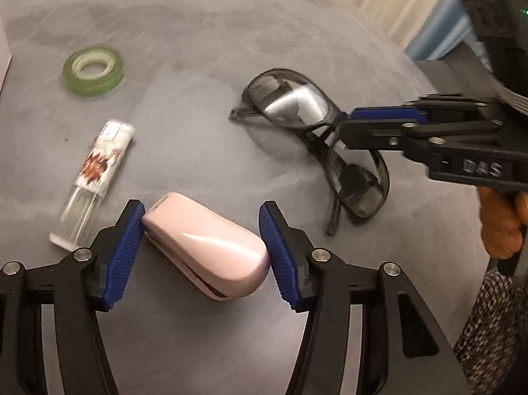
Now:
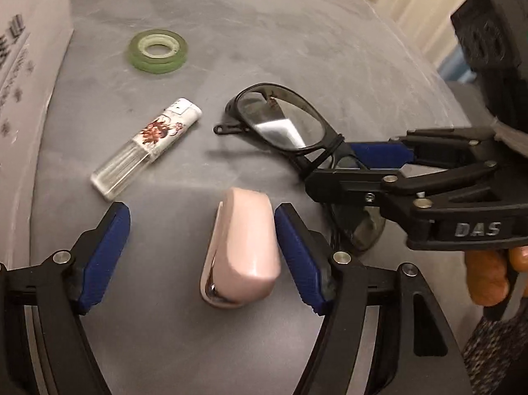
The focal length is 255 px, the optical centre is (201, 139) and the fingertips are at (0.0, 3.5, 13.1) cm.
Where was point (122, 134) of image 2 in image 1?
[61, 167]
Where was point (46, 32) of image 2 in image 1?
out of view
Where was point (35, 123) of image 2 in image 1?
out of view
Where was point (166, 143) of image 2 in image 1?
[109, 174]
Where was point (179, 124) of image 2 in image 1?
[115, 151]
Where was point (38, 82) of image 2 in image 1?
out of view
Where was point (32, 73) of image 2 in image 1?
out of view
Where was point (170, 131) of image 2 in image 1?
[109, 162]
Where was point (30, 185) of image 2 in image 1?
out of view
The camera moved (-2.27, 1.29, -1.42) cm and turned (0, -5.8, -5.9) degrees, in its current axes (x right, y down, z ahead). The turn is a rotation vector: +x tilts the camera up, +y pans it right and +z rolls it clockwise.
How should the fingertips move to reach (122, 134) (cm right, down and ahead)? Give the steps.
In image 1: (61, 167)
Lens distortion: too large to triangulate
Depth ≈ 15.7 cm
Right of the camera = (x - centre x) * depth / focal length = (122 - 201) * 15.7 / 255 = -4.9 cm
Down from the camera = (y - centre y) * depth / focal length = (134 - 139) * 15.7 / 255 = -0.3 cm
Offset = (right, down, depth) - fingertips = (-4.9, -0.3, 15.7) - (0.0, 3.5, 13.1) = (-4.9, -3.8, 2.6) cm
Between the fingers? no
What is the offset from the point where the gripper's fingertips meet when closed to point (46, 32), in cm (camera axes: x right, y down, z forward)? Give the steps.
In image 1: out of view, so can't triangulate
Depth ≈ 13.5 cm
Right of the camera ≈ -10.3 cm
Down from the camera ≈ -7.1 cm
Offset = (right, down, depth) - fingertips = (-10.3, -7.1, 13.5) - (0.0, 3.5, 13.1) = (-10.3, -10.6, 0.4) cm
Between the fingers? no
